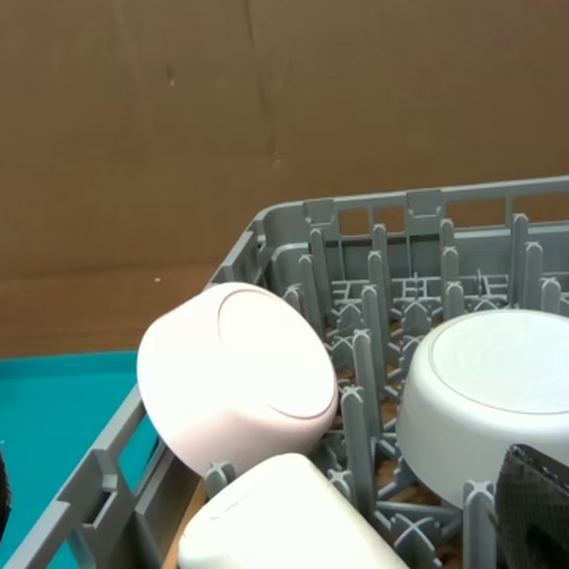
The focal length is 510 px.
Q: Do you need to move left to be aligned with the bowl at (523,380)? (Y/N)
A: N
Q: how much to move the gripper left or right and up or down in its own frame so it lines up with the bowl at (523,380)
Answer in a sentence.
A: Aligning the claw with the bowl at (523,380) in the gripper's frame takes 120 mm right and 62 mm down.
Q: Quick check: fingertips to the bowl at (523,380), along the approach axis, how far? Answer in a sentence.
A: Depth-wise, along the approach, the bowl at (523,380) lies in front of the fingers by 116 mm.
